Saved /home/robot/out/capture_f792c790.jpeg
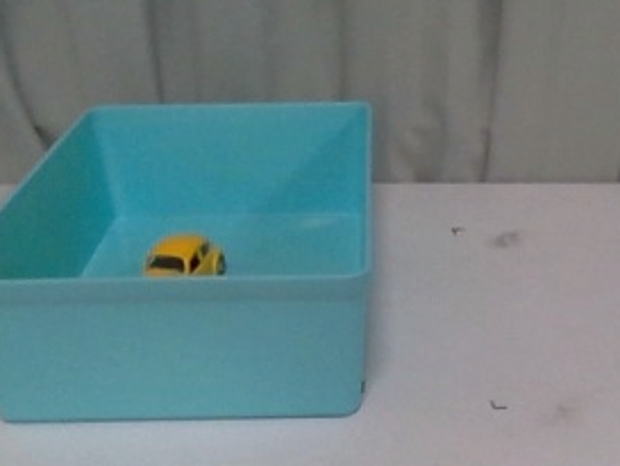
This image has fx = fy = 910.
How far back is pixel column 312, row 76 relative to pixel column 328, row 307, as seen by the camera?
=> About 27.7 centimetres
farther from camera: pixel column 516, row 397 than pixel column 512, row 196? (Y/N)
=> N
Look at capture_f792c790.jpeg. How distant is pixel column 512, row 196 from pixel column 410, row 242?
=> About 13.1 centimetres
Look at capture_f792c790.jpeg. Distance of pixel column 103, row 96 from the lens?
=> About 77.6 centimetres
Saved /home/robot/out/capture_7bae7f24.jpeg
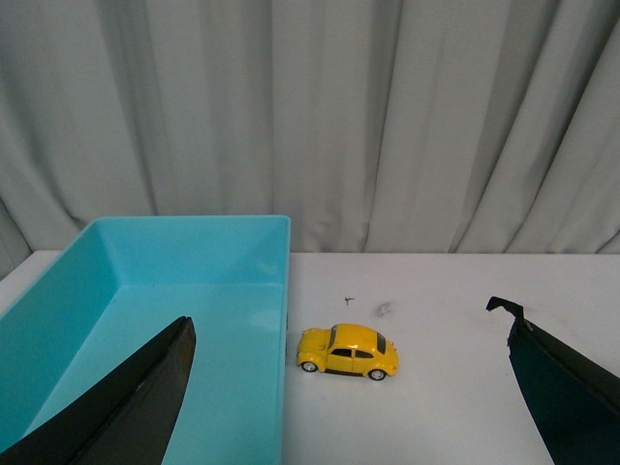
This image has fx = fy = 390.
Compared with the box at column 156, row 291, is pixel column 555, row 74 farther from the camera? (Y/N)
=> N
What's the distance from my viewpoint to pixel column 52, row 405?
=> About 36.4 centimetres
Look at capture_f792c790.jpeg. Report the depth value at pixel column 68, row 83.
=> About 79.3 centimetres
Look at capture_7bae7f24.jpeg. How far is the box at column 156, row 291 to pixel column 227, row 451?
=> About 25.3 centimetres
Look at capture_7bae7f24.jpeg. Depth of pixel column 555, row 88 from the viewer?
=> About 44.4 centimetres
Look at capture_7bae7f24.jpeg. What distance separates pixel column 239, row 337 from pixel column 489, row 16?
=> About 43.4 centimetres
